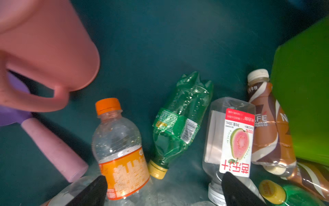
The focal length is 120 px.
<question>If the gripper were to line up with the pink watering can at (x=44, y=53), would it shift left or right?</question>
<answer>left</answer>
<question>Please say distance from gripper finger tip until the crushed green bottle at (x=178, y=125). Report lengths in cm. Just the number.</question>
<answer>9.0</answer>
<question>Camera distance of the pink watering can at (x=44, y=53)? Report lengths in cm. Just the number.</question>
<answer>10.2</answer>
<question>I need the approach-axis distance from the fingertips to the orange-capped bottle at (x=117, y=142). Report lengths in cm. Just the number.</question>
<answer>4.7</answer>
